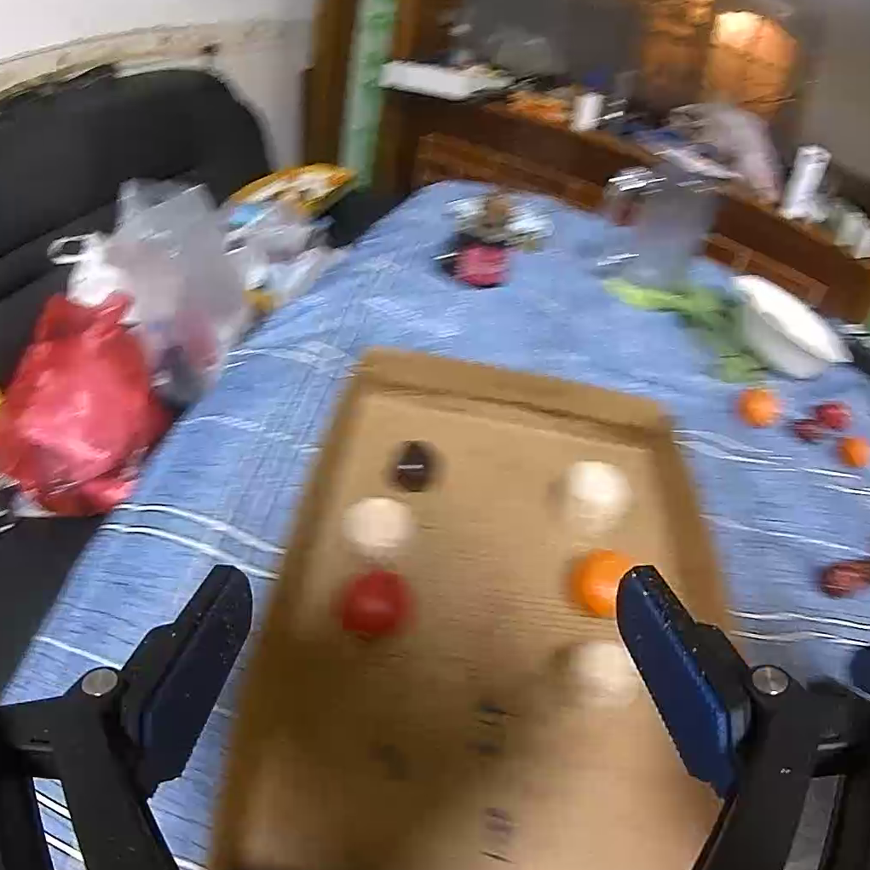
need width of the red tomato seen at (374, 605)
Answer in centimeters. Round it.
3
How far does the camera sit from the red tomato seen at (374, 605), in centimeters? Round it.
20
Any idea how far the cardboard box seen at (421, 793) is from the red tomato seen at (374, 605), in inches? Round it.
3
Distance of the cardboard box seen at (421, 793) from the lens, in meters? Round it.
0.17
